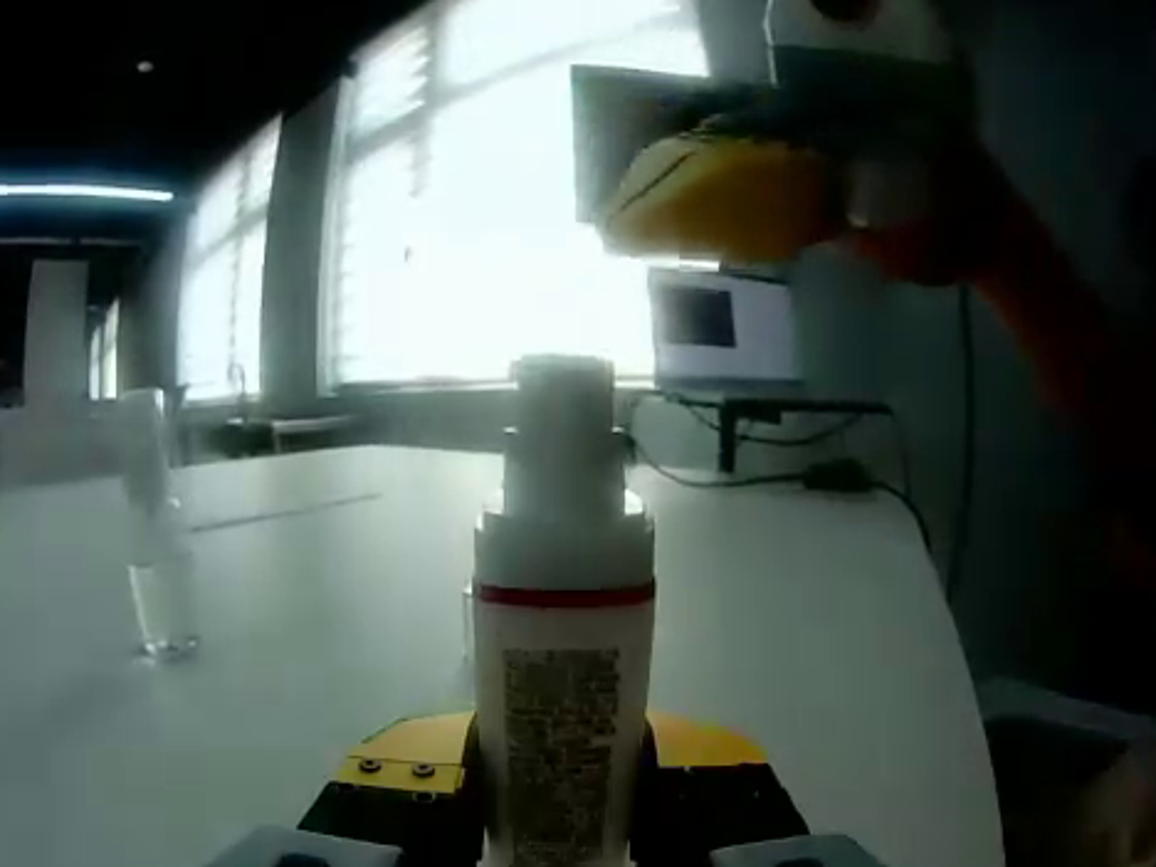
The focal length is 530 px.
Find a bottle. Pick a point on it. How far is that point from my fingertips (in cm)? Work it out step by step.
Where the fingertips would meet: pixel (525, 692), depth ≈ 12.4 cm
Bottle: pixel (561, 571), depth ≈ 7.5 cm
Ahead = object depth − fingertip depth = 7.5 − 12.4 = -4.9 cm
Right of the fingertips ≈ 0.6 cm
Down from the fingertips ≈ -3.9 cm
Straight-line distance = √(ahead² + right² + down²) = √((-4.9)² + 0.6² + (-3.9)²) = 6.3 cm
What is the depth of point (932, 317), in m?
0.776
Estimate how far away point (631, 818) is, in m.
0.084
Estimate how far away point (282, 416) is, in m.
2.401
